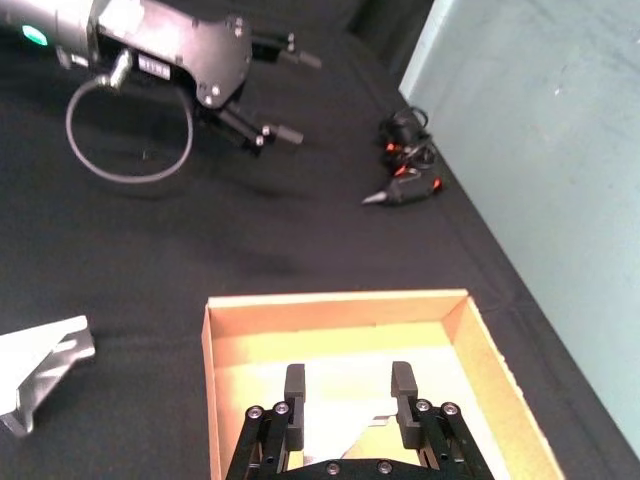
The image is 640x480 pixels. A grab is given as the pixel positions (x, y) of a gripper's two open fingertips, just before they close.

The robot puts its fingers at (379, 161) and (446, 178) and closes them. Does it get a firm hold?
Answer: Yes

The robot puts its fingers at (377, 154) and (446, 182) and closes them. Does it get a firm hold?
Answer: Yes

